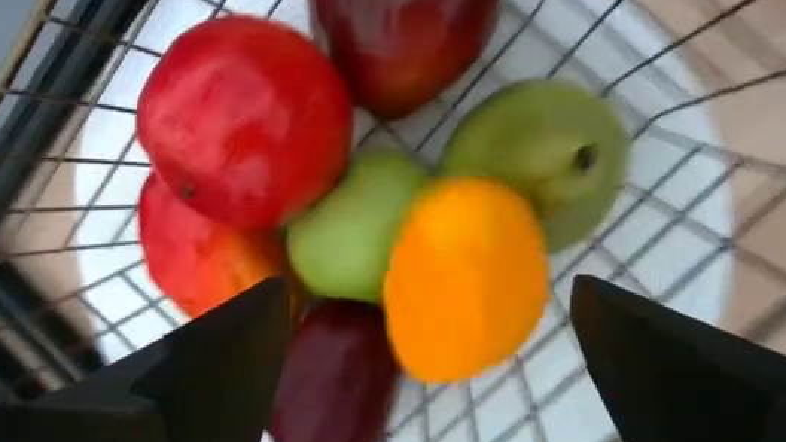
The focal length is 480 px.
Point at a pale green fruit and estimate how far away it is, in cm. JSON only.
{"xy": [541, 139], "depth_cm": 15.8}
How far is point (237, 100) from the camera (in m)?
0.16
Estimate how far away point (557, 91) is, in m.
0.18
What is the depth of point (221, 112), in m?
0.16
